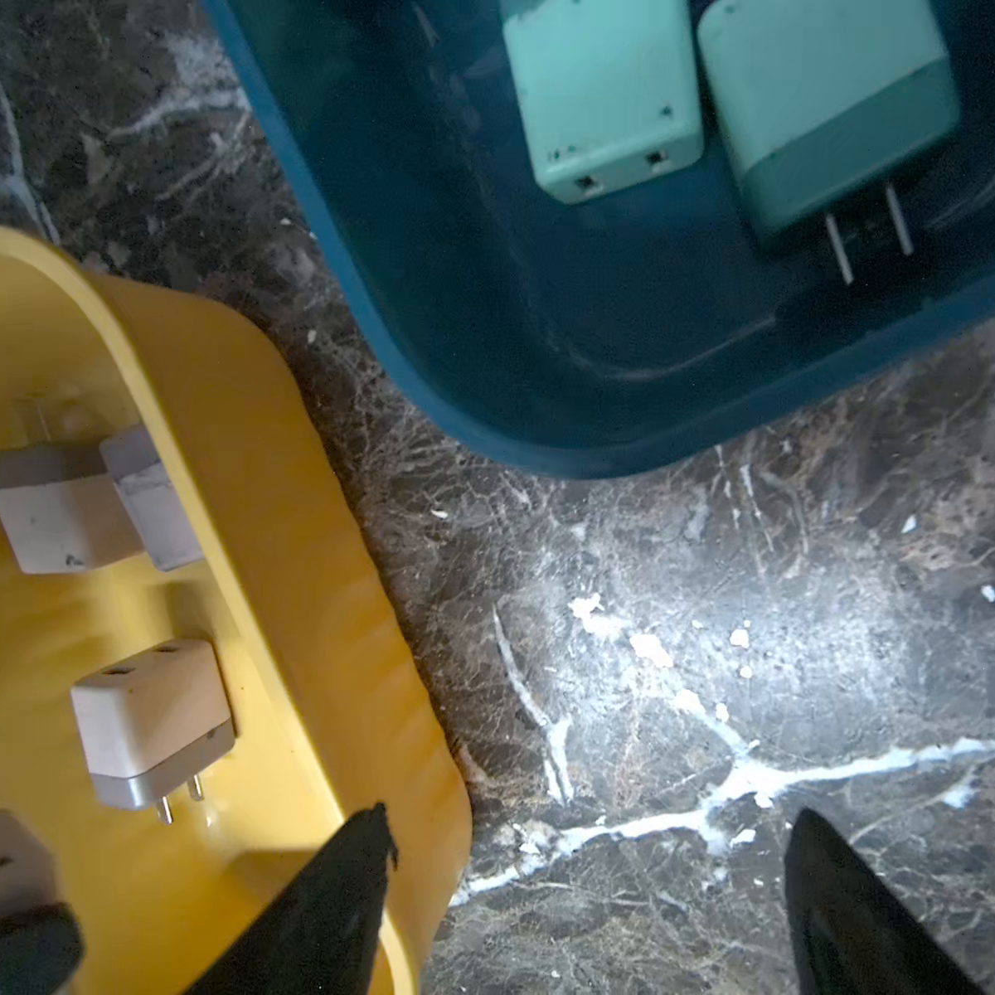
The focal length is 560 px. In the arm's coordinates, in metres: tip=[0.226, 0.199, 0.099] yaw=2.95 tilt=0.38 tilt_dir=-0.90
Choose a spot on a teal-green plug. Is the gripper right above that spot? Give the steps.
Teal-green plug: at (603, 56)
Going straight down, the gripper lands at: (665, 613)
Gap right in the image ≈ -0.013 m
Gap up in the image ≈ 0.132 m
Image right, in the arm's axes = (cos(yaw), sin(yaw)) = (cos(2.95), sin(2.95)) = (-0.982, 0.190)
Image up, in the arm's axes = (-sin(yaw), cos(yaw)) = (-0.190, -0.982)
Move = gap right × image right + gap up × image up = -0.013 × (-0.982, 0.190) + 0.132 × (-0.190, -0.982) = (-0.012, -0.132) m
Target = tip + move = (0.226, 0.199) + (-0.012, -0.132) = (0.214, 0.067) m
Length of the move = √((-0.012)² + (-0.132)²) = 0.133 m
Lined up (within 0.02 m)? 0.133 ≥ 0.02, so no
